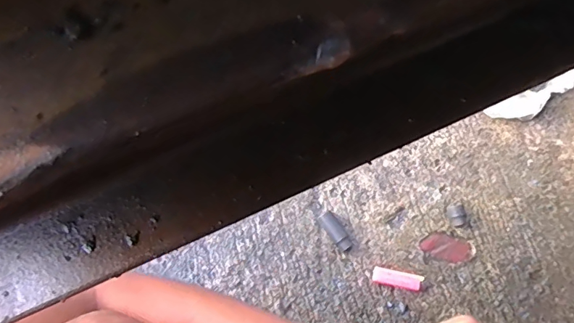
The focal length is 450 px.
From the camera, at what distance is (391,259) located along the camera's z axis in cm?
68.8

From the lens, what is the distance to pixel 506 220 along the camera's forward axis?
69.9 centimetres

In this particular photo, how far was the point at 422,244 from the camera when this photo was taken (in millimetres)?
693

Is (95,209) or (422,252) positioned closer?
(95,209)

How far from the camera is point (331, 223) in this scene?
2.266ft

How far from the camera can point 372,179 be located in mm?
731

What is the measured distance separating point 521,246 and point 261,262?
1.303 feet

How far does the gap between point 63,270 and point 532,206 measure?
0.722 m

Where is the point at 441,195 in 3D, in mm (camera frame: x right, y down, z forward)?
(245, 54, 715)

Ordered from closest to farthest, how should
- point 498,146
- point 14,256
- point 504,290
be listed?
point 14,256 < point 504,290 < point 498,146

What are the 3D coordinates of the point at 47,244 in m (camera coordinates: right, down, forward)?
(-0.081, 0.028, 0.152)

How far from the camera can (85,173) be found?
15.3 centimetres

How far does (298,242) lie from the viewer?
0.708 meters

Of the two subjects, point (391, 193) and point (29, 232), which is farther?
point (391, 193)

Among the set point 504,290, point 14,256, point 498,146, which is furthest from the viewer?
point 498,146

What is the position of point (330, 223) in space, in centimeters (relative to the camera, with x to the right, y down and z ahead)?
(6.6, 9.6, 69.0)

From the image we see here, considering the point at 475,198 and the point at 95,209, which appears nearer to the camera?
the point at 95,209

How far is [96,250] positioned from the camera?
0.150m

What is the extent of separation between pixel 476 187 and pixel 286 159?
0.638 metres

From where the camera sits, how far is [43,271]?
148 millimetres

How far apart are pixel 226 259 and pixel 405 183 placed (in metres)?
0.310

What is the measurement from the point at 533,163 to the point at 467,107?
2.167 feet
